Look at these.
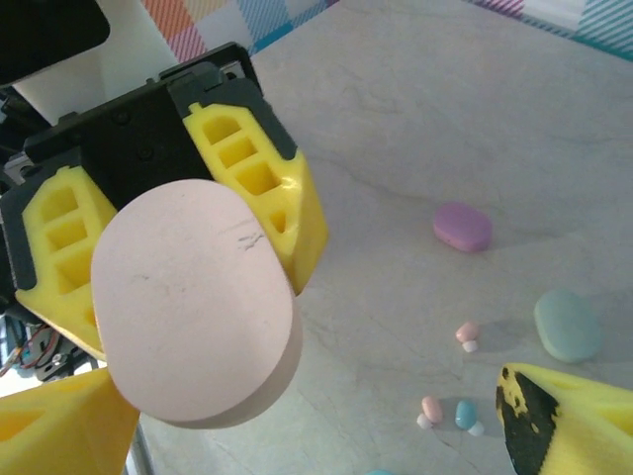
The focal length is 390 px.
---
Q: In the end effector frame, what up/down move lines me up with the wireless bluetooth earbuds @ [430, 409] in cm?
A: down: 19.9 centimetres
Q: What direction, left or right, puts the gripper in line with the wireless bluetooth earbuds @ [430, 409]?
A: right
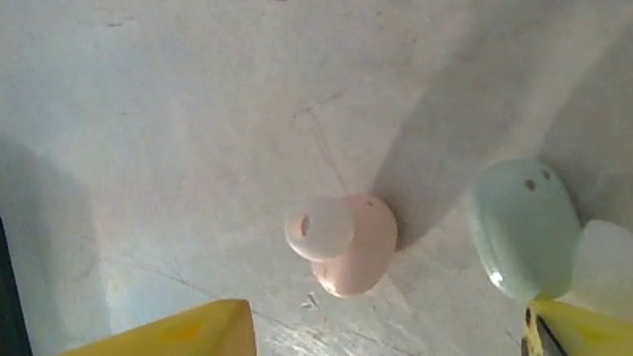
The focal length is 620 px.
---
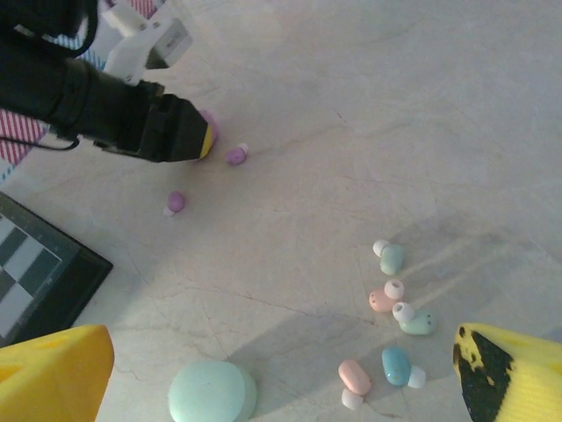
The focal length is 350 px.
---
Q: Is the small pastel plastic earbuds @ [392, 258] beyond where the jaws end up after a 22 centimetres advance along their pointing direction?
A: no
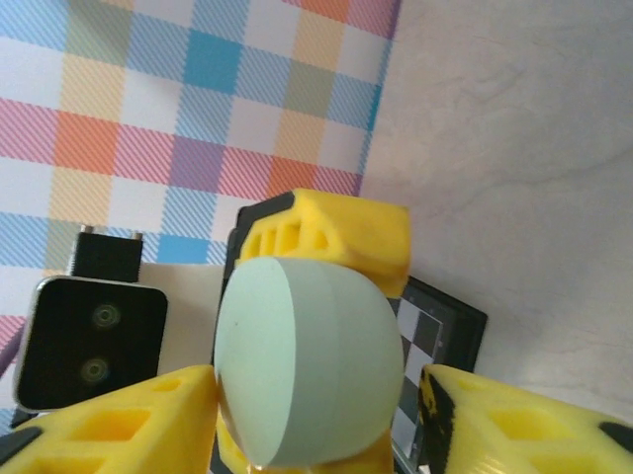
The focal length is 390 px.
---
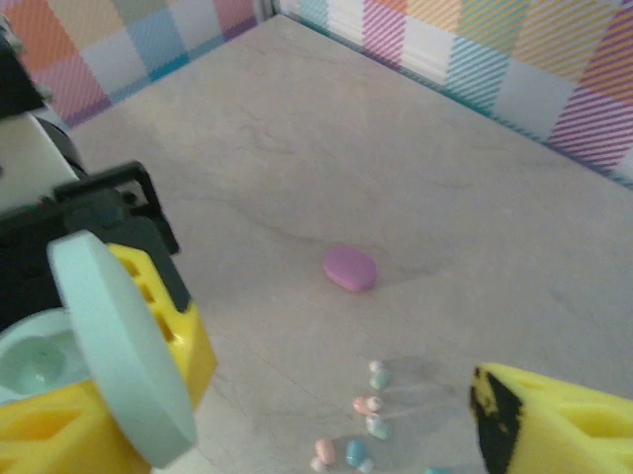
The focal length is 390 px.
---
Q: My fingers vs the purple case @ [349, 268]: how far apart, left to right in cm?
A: right: 3.7 centimetres
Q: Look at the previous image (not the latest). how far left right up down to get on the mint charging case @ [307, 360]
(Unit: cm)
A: left: 0.2 centimetres, up: 2.5 centimetres
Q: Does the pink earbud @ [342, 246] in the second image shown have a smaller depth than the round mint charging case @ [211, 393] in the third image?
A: yes
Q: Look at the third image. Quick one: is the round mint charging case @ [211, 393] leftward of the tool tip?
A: yes
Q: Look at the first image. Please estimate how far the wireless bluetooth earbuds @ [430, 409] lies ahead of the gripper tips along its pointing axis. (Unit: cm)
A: approximately 16.1 centimetres
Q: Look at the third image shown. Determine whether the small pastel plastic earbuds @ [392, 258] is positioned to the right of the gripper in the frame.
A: yes
